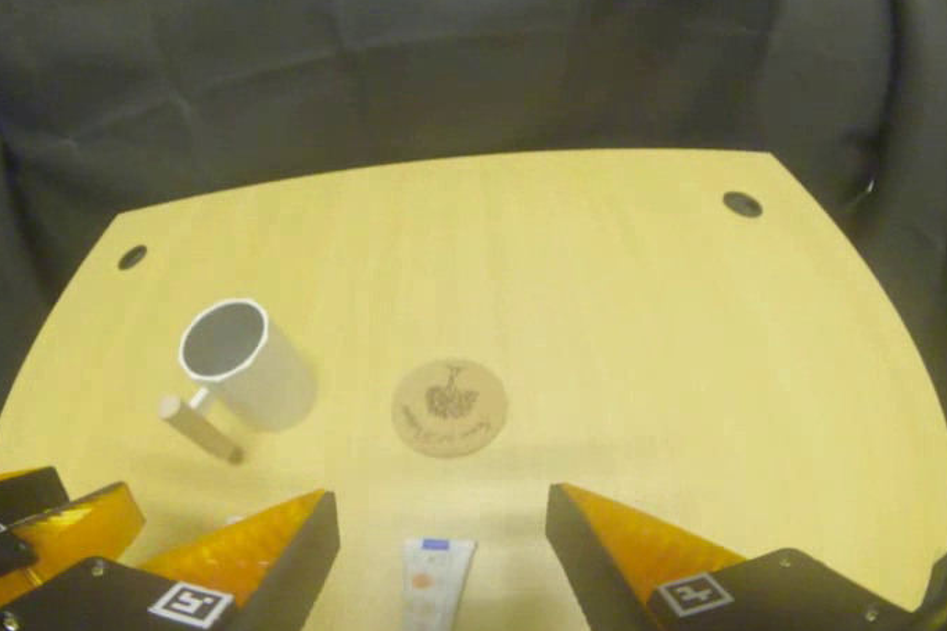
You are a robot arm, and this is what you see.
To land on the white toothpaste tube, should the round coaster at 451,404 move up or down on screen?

Down.

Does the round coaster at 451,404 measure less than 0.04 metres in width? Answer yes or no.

No.

